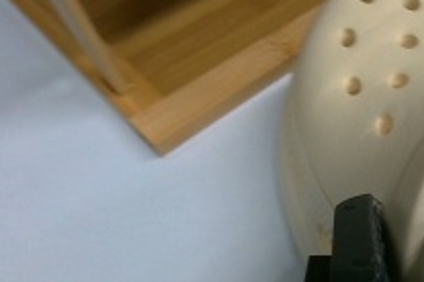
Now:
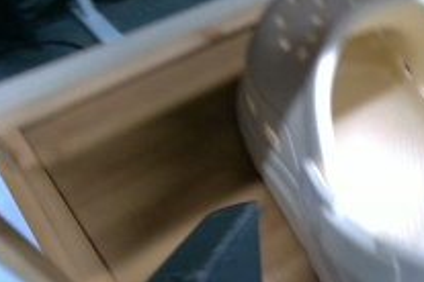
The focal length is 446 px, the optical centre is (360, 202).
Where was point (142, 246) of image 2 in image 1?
[137, 27]
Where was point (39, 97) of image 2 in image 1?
out of view
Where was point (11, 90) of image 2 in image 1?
out of view
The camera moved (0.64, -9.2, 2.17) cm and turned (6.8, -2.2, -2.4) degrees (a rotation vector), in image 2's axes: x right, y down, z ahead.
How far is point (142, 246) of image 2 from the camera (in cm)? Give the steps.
In image 1: (137, 27)
Lens distortion: small
Without the rotation = (137, 27) rotated by (-6.8, 2.2, 2.4) degrees = (172, 80)
Disparity in y = 80 - 246 = -166 px
Pixels from centre = 80 - 202 = -122 px
Depth = (focal length × move down - pixels from centre × move ahead) / disparity = (446 × (-9.2) - (-122) × 2.17) / (-166) = (-4103.2 - (-264.74)) / (-166) = -3838.46 / (-166) = 23.1 cm
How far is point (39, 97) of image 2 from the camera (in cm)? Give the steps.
In image 1: out of view, so can't triangulate
Depth ≈ 29.3 cm
